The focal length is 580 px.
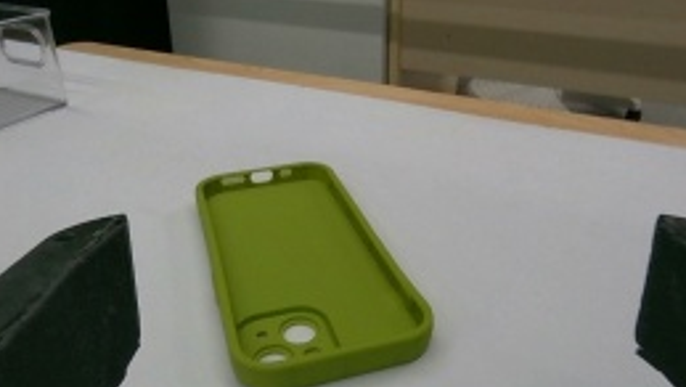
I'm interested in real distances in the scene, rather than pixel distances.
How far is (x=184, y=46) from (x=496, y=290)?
183.3 cm

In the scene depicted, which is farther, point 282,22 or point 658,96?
point 282,22

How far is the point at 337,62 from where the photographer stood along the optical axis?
164.9cm

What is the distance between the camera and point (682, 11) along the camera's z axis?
1238 mm

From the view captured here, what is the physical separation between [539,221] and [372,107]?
0.613ft

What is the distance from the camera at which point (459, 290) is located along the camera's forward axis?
24.7 cm

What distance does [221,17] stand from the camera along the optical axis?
1784mm

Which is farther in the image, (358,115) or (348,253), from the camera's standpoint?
(358,115)

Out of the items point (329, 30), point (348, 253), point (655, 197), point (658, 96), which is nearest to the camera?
point (348, 253)

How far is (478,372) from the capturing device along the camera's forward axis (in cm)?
20.5

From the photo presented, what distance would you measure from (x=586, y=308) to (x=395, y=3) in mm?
1411

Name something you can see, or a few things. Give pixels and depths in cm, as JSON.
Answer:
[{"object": "green case", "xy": [305, 271], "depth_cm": 25.8}]

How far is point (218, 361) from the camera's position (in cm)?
21.2

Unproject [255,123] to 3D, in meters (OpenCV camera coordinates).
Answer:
(-0.064, -0.051, 0.421)

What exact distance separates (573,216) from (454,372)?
5.17 inches

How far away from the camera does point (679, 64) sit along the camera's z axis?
1.292 metres

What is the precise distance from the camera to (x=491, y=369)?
0.206m

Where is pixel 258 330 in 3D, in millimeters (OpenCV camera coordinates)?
(-33, 54, 226)
